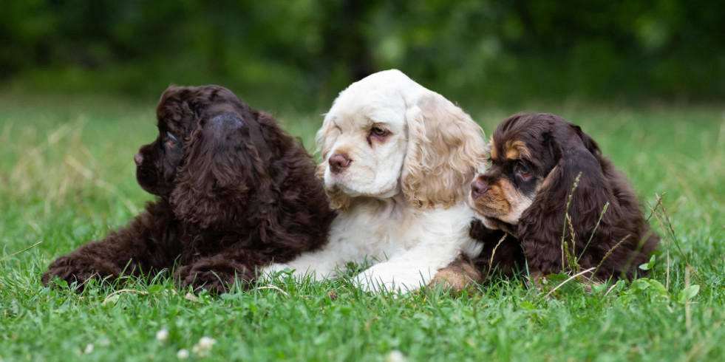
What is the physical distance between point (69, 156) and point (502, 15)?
1567 cm

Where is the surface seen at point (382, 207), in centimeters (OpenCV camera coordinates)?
(14, 18, 452)

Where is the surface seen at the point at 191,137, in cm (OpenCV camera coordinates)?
(-109, -27, 414)

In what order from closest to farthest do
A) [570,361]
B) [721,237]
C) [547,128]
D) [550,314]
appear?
[570,361] < [550,314] < [547,128] < [721,237]

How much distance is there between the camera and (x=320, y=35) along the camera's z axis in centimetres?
1814

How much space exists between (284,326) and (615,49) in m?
20.7

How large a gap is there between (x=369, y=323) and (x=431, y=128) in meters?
1.70

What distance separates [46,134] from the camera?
9.71 metres

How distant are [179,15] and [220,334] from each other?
1010 inches

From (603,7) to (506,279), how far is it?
18482mm

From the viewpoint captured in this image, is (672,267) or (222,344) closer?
(222,344)

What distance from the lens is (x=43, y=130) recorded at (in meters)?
11.2

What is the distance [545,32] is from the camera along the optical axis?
21391mm

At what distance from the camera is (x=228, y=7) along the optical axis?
86.9 feet

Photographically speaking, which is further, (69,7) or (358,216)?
(69,7)

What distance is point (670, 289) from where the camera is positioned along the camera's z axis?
13.3 ft

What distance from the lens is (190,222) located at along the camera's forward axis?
13.8ft

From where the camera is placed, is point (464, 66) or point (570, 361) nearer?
point (570, 361)

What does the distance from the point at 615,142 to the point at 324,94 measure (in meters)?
5.50

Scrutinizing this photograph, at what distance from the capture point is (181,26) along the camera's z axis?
90.5 feet

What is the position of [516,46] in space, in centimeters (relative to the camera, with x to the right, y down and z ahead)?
(511, -446, 2169)

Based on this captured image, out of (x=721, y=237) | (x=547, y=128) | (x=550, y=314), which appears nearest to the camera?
(x=550, y=314)

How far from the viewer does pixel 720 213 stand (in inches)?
241
